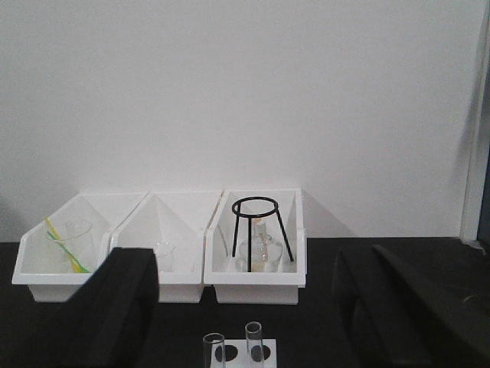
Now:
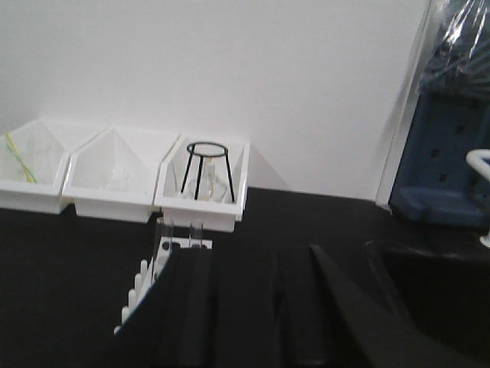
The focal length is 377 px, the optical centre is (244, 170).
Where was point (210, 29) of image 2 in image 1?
[240, 76]
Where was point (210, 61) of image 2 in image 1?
[245, 110]
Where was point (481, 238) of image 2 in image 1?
out of view
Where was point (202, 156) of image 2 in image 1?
[250, 217]
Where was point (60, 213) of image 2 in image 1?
hidden
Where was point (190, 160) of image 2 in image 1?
[237, 222]
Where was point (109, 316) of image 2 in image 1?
out of view
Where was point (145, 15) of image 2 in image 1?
[171, 74]
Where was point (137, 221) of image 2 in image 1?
[188, 302]
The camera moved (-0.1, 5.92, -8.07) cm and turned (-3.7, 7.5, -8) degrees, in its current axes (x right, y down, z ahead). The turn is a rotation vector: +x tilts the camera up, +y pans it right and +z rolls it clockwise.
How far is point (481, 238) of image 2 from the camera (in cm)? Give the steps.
Same point in image 1: out of view, so can't triangulate
Depth ≈ 76.4 cm
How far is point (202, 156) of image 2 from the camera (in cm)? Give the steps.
Same point in image 1: (250, 217)
Lens distortion: small
Corrected for the turn = (250, 217) rotated by (3.7, -7.5, 8) degrees = (196, 190)
Shift in y = 190 - 156 = 34 px
Pixels from centre = 190 - 170 = 20 px
Depth = (focal length × move down - pixels from centre × move ahead) / shift = (377 × 5.92 - 20 × (-8.07)) / 34 = (2231.84 - (-161.4)) / 34 = 2393.24 / 34 = 70.4 cm
